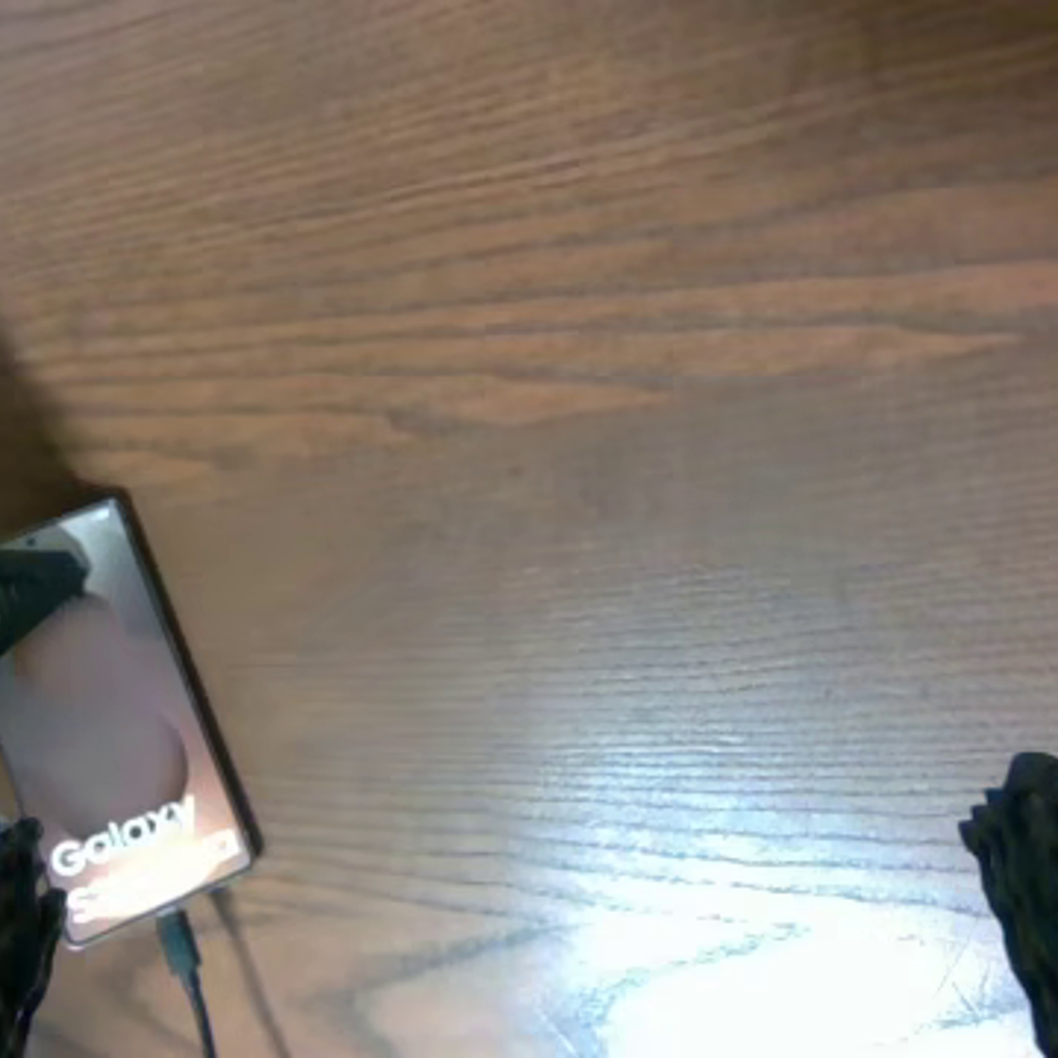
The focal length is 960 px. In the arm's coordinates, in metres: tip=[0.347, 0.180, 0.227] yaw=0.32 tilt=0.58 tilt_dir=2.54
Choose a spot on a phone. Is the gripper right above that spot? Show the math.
Phone: pixel (104, 721)
Where the gripper would land: (742, 648)
Offset right in the picture ~ -0.254 m
Offset up in the picture ~ -0.040 m
Picture right, in the arm's axes = (cos(yaw), sin(yaw)) = (cos(0.32), sin(0.32)) = (0.949, 0.315)
Picture up, in the arm's axes = (-sin(yaw), cos(yaw)) = (-0.315, 0.949)
Move = offset right * picture right + offset up * picture up = -0.254 * (0.949, 0.315) + (-0.040) * (-0.315, 0.949) = (-0.228, -0.118) m
Target = tip + move = (0.347, 0.180) + (-0.228, -0.118) = (0.119, 0.062) m
Length of the move = sqrt((-0.228)**2 + (-0.118)**2) = 0.257 m
Lined up (within 0.02 m)? 0.257 >= 0.02, so no
